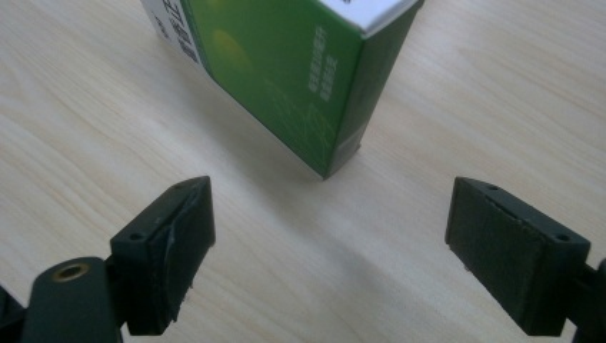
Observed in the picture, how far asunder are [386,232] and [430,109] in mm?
81

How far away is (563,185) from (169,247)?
201 millimetres

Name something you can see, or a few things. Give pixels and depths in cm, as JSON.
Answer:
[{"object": "carton", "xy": [286, 65], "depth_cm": 10.6}]

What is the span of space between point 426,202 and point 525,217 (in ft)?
0.295

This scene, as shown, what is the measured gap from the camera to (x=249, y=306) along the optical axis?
13.5cm

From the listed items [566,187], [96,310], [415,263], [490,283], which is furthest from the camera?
[566,187]

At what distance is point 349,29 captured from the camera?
0.075m

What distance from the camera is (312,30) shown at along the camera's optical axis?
8.4 cm

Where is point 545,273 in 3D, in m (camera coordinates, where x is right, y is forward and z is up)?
(0.051, 0.065, -0.022)

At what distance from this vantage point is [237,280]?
139 millimetres

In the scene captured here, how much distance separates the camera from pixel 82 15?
0.193 meters

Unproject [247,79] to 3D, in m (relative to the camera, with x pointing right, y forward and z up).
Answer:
(-0.025, 0.140, 0.041)

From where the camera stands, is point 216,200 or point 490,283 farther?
point 216,200

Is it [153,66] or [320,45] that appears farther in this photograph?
[153,66]

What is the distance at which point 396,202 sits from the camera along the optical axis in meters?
0.159

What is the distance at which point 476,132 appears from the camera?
17.9 cm

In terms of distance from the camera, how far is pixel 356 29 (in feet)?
0.242

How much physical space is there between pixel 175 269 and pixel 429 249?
121mm
